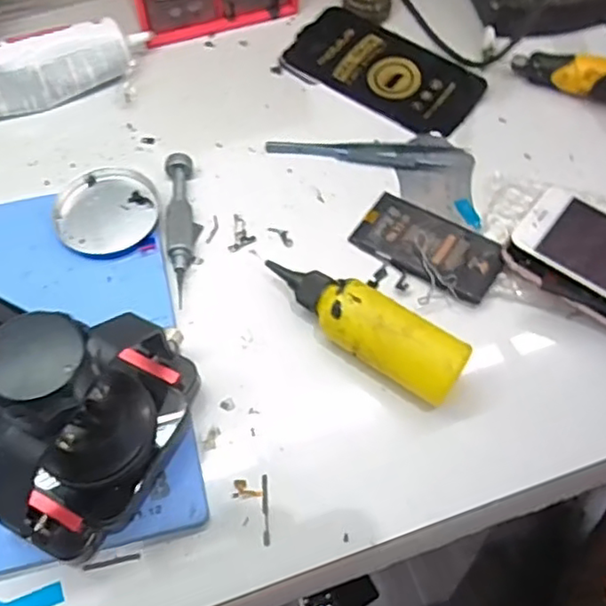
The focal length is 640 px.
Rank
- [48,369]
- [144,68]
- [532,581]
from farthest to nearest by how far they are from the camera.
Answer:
[532,581] → [144,68] → [48,369]

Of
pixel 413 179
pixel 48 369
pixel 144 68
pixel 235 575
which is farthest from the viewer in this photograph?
pixel 144 68

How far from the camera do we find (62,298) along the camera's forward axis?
36.3 cm

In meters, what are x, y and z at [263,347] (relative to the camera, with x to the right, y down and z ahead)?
(-0.022, 0.025, 0.358)

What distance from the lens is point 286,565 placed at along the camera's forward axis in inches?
11.85

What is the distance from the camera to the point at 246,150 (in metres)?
0.433

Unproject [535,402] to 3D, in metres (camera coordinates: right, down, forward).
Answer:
(0.125, 0.054, 0.345)

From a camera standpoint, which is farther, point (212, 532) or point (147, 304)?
point (147, 304)

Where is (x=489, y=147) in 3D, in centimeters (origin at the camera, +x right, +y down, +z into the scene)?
(12.6, -10.5, 43.6)

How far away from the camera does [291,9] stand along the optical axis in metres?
0.502

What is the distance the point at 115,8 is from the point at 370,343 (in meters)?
0.381

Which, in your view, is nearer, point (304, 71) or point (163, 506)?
point (163, 506)

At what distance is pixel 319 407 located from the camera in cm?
34.0

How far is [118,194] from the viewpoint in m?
0.395

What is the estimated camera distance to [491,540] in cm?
101.8

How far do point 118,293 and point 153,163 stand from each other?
0.107m

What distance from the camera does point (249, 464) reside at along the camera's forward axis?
0.324 meters

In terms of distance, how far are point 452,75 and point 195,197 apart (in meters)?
0.210

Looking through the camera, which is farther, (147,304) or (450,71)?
(450,71)

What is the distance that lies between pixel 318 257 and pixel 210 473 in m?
0.145

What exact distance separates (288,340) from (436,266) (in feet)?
0.324

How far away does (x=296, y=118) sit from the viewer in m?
0.447

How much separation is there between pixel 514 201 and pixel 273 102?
182mm
